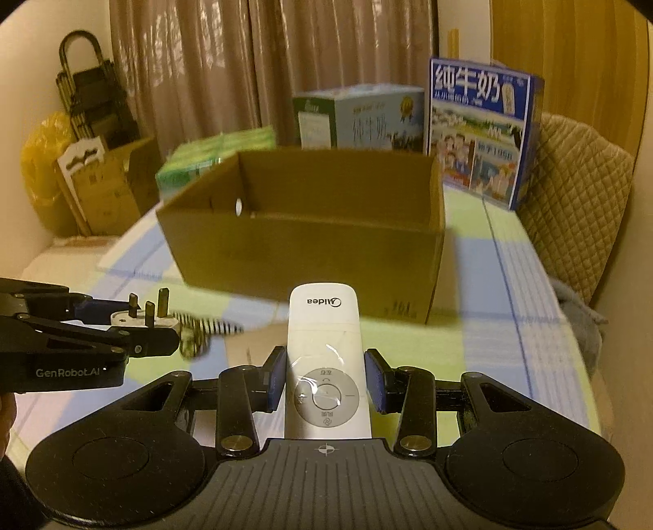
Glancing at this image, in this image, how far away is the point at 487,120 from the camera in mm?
455

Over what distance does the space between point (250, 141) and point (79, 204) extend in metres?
1.10

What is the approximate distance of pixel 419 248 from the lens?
0.869ft

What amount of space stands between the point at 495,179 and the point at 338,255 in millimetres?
424

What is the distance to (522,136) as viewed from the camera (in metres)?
0.42

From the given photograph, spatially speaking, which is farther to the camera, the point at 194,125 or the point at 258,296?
the point at 194,125

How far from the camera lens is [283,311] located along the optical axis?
369mm

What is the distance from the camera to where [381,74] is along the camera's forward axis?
1.14 metres

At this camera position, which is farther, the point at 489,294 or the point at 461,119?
the point at 461,119

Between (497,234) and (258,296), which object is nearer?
(258,296)

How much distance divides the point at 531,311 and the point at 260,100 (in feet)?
4.81

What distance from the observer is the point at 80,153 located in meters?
1.07

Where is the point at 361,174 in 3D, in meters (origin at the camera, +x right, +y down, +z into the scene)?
(0.055, -0.165, 0.446)

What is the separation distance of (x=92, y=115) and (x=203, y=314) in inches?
71.79

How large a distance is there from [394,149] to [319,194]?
0.743 feet

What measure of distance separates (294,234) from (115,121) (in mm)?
1974

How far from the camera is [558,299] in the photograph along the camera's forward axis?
24.73 inches

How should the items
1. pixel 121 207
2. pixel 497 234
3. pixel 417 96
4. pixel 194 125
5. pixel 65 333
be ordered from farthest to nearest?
pixel 194 125 > pixel 121 207 > pixel 417 96 > pixel 497 234 > pixel 65 333

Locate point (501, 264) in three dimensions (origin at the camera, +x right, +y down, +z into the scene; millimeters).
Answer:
(261, -27, 402)

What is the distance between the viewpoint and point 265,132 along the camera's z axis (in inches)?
27.12

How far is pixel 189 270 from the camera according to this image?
0.39 m

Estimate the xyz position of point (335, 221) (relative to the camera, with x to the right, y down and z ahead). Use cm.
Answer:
(0.8, -5.5, 27.1)

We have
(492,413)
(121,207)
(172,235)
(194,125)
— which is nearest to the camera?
(492,413)
